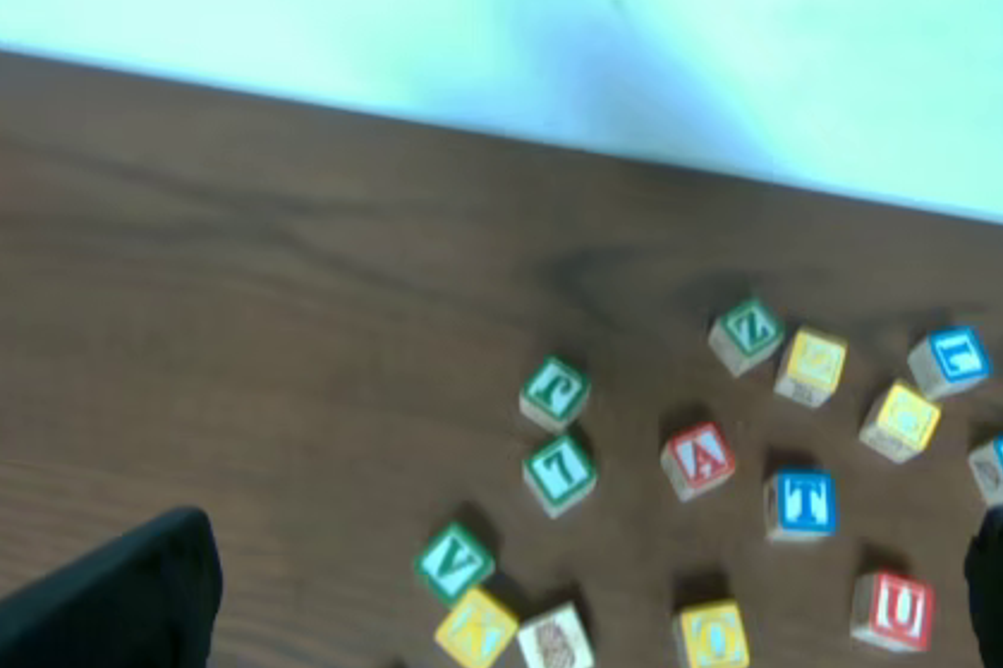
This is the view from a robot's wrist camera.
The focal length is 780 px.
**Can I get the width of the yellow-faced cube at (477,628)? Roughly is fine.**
3cm

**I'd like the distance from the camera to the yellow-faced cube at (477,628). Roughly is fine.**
38cm

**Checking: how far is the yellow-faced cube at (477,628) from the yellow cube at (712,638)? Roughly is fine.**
12cm

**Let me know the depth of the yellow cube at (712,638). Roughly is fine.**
38cm

